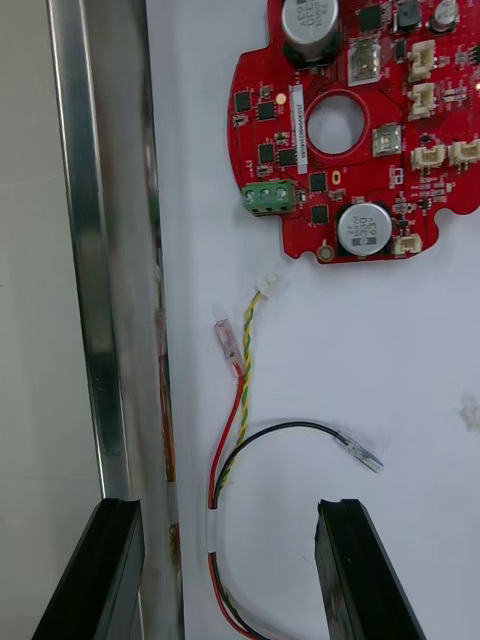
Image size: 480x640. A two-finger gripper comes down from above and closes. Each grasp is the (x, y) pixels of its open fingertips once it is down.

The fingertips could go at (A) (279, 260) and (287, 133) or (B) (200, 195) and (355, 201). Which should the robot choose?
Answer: A

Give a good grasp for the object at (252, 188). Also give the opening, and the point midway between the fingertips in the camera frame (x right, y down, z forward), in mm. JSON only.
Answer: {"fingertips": [[271, 149], [272, 245]], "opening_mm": 32, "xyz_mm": [14, -42, 136]}

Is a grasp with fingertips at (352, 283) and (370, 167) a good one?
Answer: Yes

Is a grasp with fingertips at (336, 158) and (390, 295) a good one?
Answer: Yes

